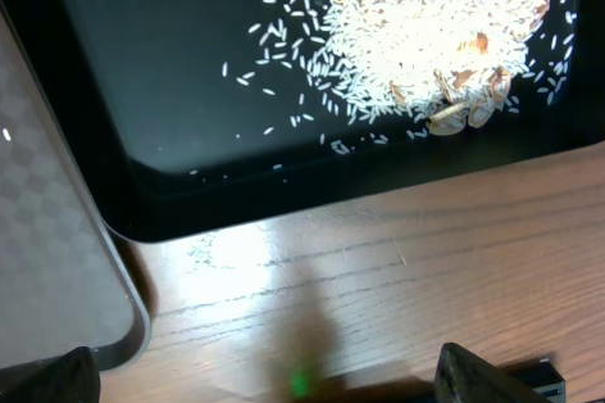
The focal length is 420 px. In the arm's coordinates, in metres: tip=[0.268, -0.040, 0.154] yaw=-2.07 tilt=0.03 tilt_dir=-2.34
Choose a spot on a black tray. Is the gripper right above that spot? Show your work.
Black tray: pixel (127, 57)
Where the gripper would land: (251, 167)
Gap right in the picture ≈ -0.064 m
Gap up in the picture ≈ 0.062 m
Picture right, in the arm's axes = (cos(yaw), sin(yaw)) = (cos(-2.07), sin(-2.07)) = (-0.479, -0.878)
Picture up, in the arm's axes = (-sin(yaw), cos(yaw)) = (0.878, -0.479)
Move = gap right × picture right + gap up × picture up = -0.064 × (-0.479, -0.878) + 0.062 × (0.878, -0.479) = (0.085, 0.026) m
Target = tip + move = (0.268, -0.040) + (0.085, 0.026) = (0.353, -0.014) m
Length of the move = √(0.085² + 0.026²) = 0.089 m
Lined up (within 0.02 m)? 0.089 ≥ 0.02, so no
